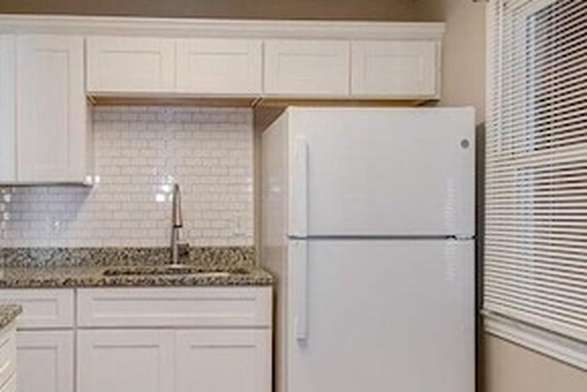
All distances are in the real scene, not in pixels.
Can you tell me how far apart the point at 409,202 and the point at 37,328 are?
1.70 metres

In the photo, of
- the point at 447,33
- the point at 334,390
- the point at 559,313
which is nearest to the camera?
the point at 559,313

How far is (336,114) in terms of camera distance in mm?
2803

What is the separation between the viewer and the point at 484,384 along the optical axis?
116 inches

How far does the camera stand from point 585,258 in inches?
87.1

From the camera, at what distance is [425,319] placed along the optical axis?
2.84 m

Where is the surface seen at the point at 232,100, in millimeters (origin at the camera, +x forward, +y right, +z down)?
(3431, -322, -492)

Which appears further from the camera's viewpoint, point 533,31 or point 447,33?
point 447,33

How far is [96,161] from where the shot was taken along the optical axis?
3.49 meters

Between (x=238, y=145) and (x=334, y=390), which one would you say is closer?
(x=334, y=390)

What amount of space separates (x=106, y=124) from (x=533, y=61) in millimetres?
2111

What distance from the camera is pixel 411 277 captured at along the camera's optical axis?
2839 mm

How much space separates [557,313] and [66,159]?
7.26 feet

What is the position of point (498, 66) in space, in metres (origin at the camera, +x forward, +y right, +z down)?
(2.82, 0.84, -0.53)

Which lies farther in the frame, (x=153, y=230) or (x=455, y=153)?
(x=153, y=230)

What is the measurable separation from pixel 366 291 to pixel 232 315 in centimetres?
61

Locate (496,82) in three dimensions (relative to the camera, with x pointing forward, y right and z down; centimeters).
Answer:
(283, 83, -47)

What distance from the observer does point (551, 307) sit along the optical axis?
2.39 meters

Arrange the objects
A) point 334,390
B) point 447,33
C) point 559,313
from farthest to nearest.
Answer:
point 447,33, point 334,390, point 559,313

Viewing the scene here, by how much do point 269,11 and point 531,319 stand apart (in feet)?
6.94

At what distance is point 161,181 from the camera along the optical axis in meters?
3.54

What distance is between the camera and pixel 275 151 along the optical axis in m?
3.11

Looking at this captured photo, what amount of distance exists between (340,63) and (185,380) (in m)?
1.69
